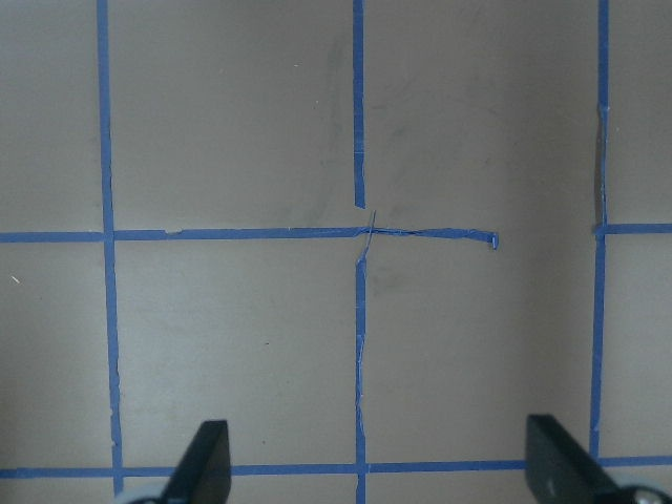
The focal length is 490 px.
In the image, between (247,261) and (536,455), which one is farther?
(247,261)

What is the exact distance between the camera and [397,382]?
0.490 meters

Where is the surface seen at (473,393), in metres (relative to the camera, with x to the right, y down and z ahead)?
(0.137, 0.141, 0.491)

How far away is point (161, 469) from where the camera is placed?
49.3cm

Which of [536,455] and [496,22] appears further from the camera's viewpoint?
[496,22]

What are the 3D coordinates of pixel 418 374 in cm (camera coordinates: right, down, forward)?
(8.1, 12.1, 48.9)

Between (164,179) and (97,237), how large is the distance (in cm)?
8.8

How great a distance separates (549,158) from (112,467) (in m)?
0.535

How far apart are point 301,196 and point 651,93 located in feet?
1.167

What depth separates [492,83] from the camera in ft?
1.544

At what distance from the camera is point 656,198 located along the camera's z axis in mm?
480

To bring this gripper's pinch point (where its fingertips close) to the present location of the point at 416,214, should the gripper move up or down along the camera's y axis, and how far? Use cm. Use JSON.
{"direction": "up", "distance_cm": 9.6}

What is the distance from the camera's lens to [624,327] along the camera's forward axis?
1.603ft

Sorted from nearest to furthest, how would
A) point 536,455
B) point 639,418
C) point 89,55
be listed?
point 536,455 < point 89,55 < point 639,418

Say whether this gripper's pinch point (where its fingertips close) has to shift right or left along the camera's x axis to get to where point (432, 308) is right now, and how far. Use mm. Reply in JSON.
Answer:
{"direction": "right", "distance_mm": 82}

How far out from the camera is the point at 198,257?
1.571 ft

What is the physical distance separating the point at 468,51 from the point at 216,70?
9.55 inches

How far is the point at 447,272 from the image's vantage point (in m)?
0.483

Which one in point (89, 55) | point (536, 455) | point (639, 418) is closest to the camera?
point (536, 455)

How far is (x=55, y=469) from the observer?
49.1 cm

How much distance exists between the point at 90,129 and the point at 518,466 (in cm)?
54.1

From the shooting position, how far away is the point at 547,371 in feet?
1.610

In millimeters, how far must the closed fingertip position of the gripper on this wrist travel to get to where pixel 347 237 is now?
327

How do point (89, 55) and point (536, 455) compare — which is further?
point (89, 55)

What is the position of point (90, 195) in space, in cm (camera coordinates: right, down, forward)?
(-24.0, -5.6, 47.3)

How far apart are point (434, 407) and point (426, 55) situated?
348mm

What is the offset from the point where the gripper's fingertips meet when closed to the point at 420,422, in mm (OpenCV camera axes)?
(72, 113, 332)
